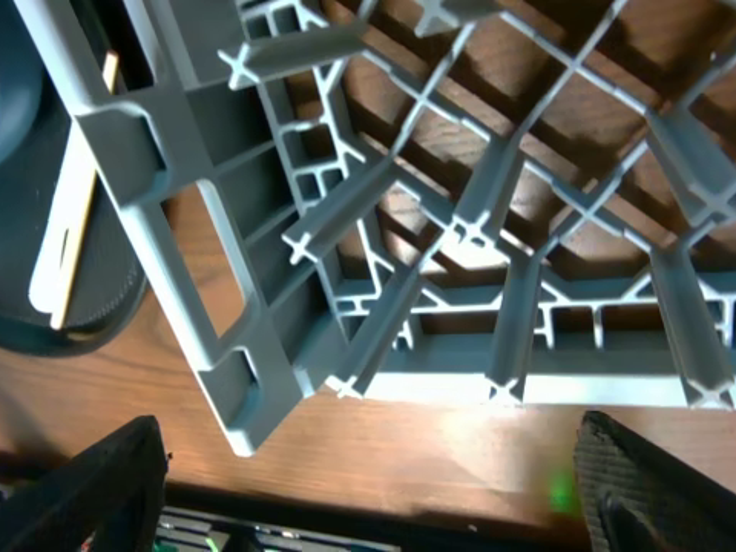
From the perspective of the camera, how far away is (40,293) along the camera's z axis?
0.357 meters

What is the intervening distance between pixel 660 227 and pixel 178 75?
0.195m

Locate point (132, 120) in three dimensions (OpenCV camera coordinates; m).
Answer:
(-0.077, -0.051, 0.162)

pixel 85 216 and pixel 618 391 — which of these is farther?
pixel 85 216

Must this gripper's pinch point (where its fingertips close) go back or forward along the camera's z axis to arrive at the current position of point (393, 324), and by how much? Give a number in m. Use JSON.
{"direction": "forward", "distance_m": 0.105}

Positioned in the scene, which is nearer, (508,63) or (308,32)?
(308,32)

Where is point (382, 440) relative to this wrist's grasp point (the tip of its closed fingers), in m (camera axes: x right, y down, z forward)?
(0.009, 0.073, 0.228)

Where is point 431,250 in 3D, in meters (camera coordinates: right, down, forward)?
(0.028, -0.011, 0.219)

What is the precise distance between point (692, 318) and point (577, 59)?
0.090 metres

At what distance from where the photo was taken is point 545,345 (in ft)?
0.749

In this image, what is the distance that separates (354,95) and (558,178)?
9.4cm

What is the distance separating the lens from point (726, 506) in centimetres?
6.1

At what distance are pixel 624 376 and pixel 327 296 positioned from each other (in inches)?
5.55

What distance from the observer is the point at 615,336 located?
221 mm

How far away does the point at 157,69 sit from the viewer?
173 millimetres

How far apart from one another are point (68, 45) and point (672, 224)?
22.1 centimetres

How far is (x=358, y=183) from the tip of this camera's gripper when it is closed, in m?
0.113

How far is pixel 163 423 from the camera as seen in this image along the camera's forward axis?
0.404 metres

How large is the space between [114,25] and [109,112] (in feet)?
0.332

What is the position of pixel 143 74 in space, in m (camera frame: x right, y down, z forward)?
(-0.108, -0.097, 0.239)

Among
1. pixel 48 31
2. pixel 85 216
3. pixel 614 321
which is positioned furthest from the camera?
pixel 85 216

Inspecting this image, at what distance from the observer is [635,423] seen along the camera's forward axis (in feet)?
0.820

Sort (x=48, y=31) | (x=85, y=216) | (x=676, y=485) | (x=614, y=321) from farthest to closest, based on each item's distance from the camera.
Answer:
(x=85, y=216), (x=614, y=321), (x=48, y=31), (x=676, y=485)

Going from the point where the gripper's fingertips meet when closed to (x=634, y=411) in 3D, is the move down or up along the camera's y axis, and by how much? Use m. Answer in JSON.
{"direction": "down", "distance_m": 0.034}

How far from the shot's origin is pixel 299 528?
38.0cm

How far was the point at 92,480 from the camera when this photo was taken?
0.226ft
